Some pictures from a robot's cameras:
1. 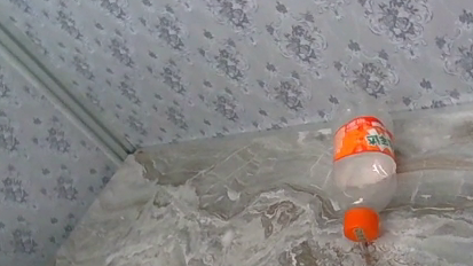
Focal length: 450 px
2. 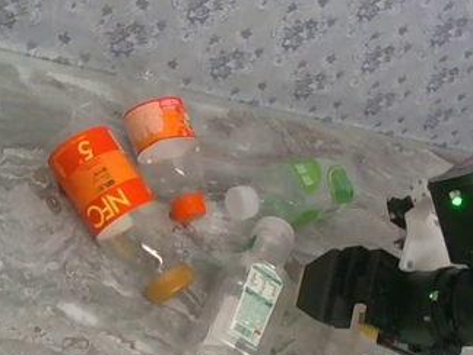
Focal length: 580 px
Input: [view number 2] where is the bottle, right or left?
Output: Left
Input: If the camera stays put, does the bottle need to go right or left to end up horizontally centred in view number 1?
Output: Left
